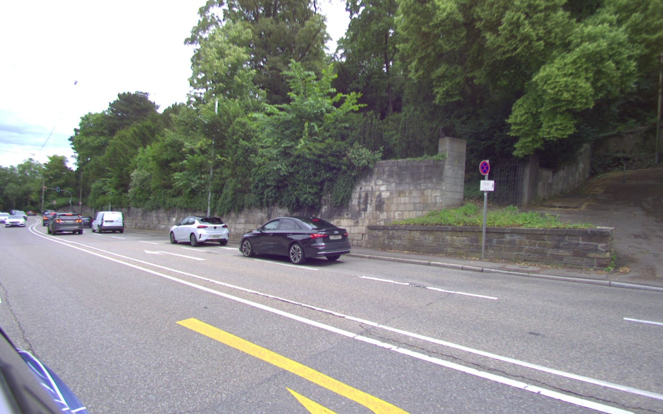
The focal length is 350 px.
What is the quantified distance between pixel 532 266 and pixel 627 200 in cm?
936

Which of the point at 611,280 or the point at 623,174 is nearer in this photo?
the point at 611,280

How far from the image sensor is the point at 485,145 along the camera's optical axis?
16.5m

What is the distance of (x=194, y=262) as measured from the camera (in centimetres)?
1043

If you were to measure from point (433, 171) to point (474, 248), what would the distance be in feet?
11.9

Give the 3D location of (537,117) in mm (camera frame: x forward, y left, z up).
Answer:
(12508, -7317, 3084)

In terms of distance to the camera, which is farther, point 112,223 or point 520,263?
point 112,223

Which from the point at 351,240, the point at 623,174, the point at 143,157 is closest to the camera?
the point at 351,240

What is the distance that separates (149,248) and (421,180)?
465 inches

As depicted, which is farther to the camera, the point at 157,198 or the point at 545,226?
the point at 157,198

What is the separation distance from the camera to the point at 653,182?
17.4 m

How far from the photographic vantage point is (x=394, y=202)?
44.7ft

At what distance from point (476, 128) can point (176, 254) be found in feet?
48.0

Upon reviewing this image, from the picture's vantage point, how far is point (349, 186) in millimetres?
14541

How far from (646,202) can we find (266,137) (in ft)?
54.4

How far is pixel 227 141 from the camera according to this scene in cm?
2128

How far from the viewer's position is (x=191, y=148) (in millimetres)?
24386

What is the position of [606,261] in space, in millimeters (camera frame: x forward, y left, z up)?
(8770, -6822, -1312)

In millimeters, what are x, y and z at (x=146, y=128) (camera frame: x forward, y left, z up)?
(39283, 20898, 8635)

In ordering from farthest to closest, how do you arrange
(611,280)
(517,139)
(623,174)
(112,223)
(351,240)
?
1. (112,223)
2. (623,174)
3. (517,139)
4. (351,240)
5. (611,280)

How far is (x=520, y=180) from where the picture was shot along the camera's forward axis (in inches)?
626

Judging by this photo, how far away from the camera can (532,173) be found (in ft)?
51.4

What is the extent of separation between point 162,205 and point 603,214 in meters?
29.0
